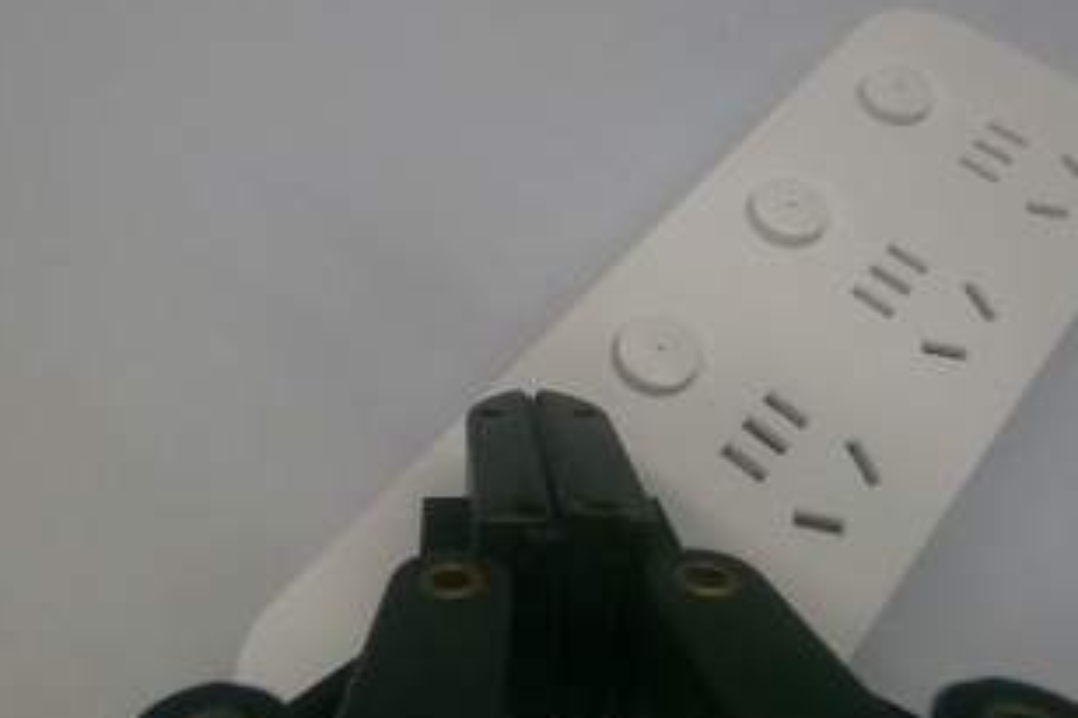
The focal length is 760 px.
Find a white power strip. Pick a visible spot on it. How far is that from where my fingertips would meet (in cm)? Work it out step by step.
Where the fingertips would meet: pixel (507, 450), depth: about 11.2 cm
White power strip: pixel (806, 344), depth: about 13.9 cm
Forward = object depth - fingertip depth = 13.9 - 11.2 = 2.7 cm
Right of the fingertips: about 5.7 cm
Down from the fingertips: about -1.8 cm
Straight-line distance = sqrt(forward^2 + right^2 + down^2) = sqrt(2.7^2 + 5.7^2 + (-1.8)^2) = 6.6 cm
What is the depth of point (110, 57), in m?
0.212
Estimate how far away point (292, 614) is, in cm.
11.7
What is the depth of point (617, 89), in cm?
21.0
